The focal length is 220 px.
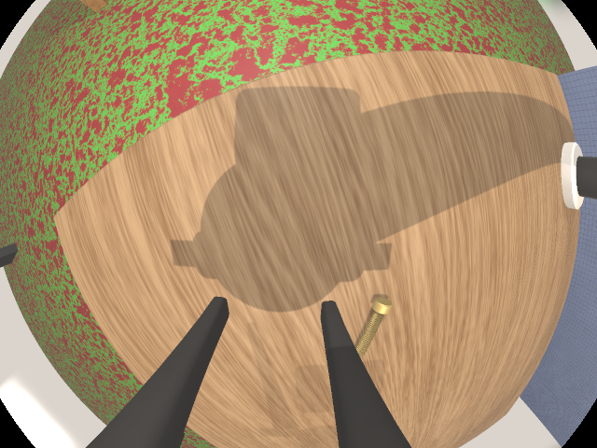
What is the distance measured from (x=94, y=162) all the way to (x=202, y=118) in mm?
1211

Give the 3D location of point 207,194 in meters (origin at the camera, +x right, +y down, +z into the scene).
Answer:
(-0.052, -0.017, 0.114)

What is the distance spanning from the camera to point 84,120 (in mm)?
676

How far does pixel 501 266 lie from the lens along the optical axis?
5.07 inches

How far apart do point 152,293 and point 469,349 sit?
29.6cm

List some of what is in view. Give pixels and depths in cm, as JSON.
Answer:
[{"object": "bolt", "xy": [373, 323], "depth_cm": 12.2}]

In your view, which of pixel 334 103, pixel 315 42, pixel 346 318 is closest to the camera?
pixel 334 103

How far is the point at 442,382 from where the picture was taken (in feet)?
0.505

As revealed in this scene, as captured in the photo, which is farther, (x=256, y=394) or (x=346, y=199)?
(x=256, y=394)

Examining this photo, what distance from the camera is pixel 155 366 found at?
141 millimetres

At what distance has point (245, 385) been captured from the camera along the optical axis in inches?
5.64

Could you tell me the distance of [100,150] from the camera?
2.359 ft

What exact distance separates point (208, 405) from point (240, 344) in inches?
4.46

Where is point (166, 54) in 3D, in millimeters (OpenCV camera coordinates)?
(-618, -793, 648)

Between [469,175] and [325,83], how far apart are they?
0.376 ft

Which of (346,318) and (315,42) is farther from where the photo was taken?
(315,42)

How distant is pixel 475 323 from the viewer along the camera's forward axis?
13.9cm

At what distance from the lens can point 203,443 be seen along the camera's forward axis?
121.2 centimetres
